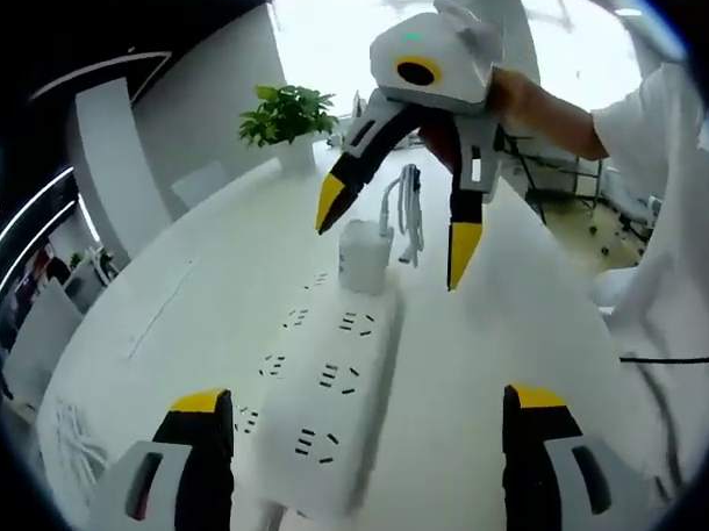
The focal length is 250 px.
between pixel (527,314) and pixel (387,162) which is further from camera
pixel (387,162)
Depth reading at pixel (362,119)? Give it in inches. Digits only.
6.9
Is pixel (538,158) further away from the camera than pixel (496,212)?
Yes
